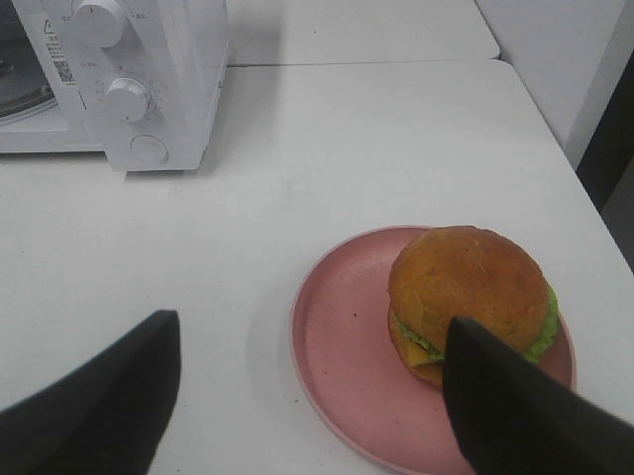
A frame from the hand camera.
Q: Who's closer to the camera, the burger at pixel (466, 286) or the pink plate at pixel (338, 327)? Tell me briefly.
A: The burger is closest.
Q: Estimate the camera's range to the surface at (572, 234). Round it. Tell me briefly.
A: Somewhere near 46 centimeters.
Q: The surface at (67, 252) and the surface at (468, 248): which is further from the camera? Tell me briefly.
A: It would be the surface at (67, 252).
